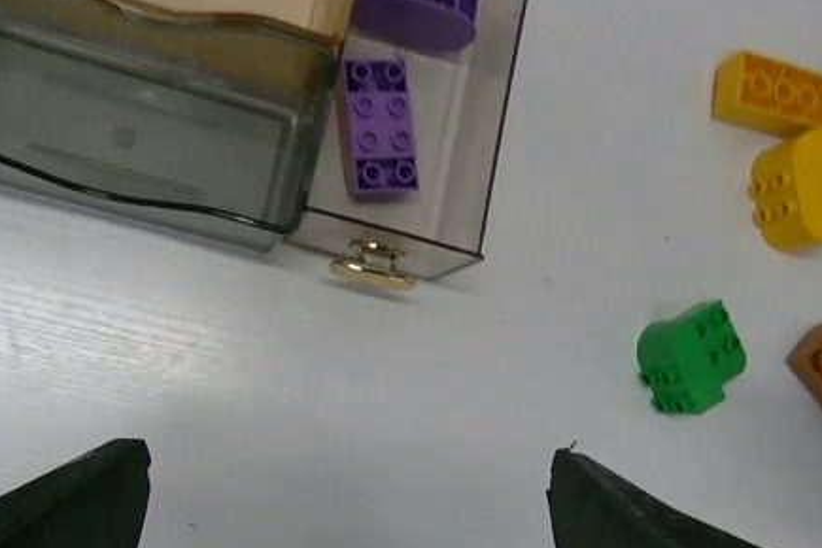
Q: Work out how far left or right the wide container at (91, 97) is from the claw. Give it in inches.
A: It's 4.9 in left.
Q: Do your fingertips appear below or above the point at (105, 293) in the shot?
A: In the shot, the fingertips are below the point at (105, 293).
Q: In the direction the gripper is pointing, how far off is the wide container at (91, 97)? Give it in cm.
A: 22.7 cm along the approach axis.
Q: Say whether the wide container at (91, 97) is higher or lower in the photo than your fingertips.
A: In the photo, the wide container at (91, 97) appears higher than the fingertips.
